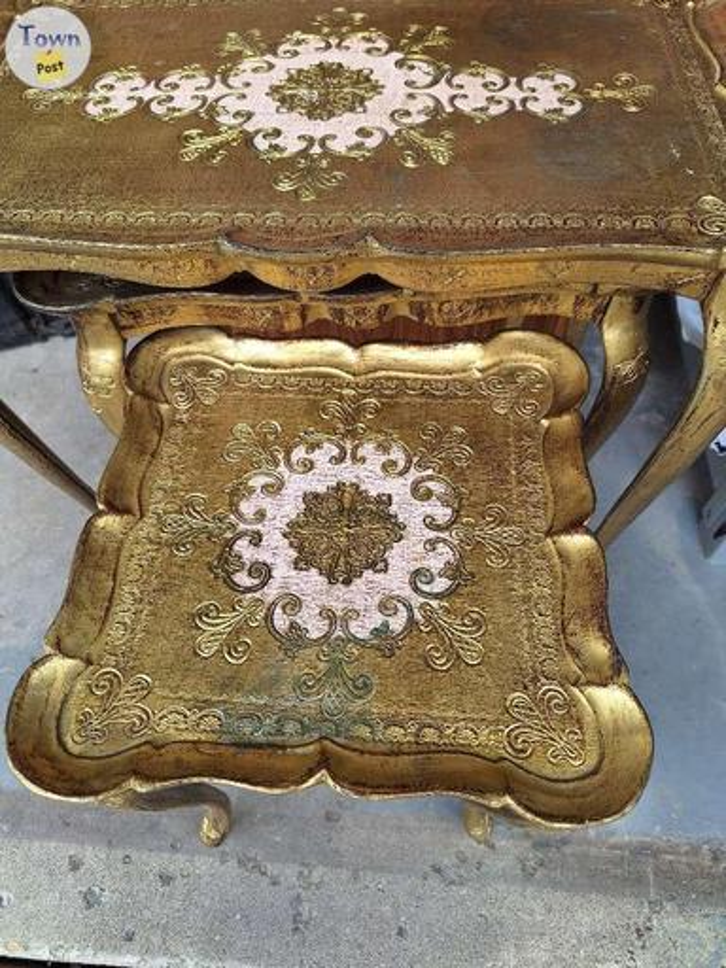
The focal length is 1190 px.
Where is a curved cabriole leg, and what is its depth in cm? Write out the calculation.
Location: (619, 367)
Endpoints: (590, 456), (636, 297)
Apparent size = √((636 - 590)² + (456 - 297)²) = 166 px
Physical size ≈ 11.0 cm
Distance from the camera = focal length × physical size / apparent size = 1190 × 11.0 / 166 = 78.9 cm
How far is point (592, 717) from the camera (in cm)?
62.8
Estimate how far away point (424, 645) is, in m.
0.648
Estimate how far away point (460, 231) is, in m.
0.625
